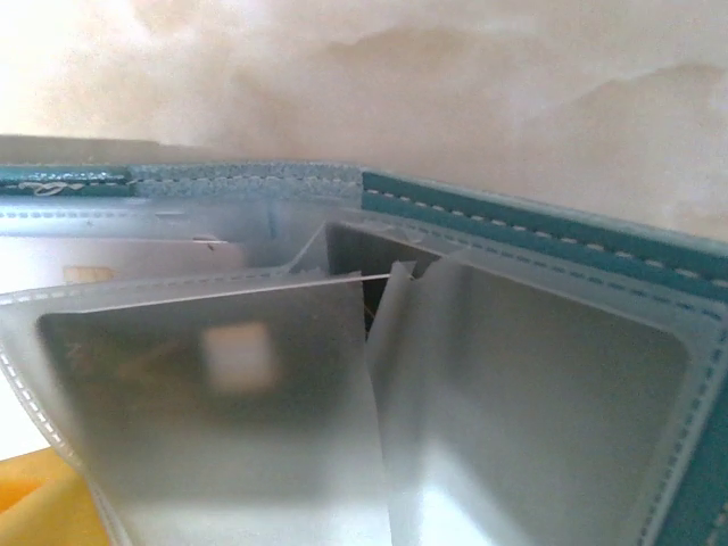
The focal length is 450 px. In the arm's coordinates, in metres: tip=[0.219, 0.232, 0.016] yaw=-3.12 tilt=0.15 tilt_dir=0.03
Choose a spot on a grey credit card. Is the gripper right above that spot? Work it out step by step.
Grey credit card: pixel (229, 432)
Where the gripper would land: (368, 438)
Gap right in the image: about -0.030 m
Gap up in the image: about 0.002 m
Image right, in the arm's axes = (cos(yaw), sin(yaw)) = (cos(-3.12), sin(-3.12)) = (-1.000, -0.022)
Image up, in the arm's axes = (-sin(yaw), cos(yaw)) = (0.022, -1.000)
Move = gap right * image right + gap up * image up = -0.030 * (-1.000, -0.022) + 0.002 * (0.022, -1.000) = (0.030, -0.001) m
Target = tip + move = (0.219, 0.232) + (0.030, -0.001) = (0.249, 0.231) m
Distance to move = sqrt(0.030^2 + (-0.001)^2) = 0.030 m
Lined up (within 0.02 m)? 0.030 >= 0.02, so no
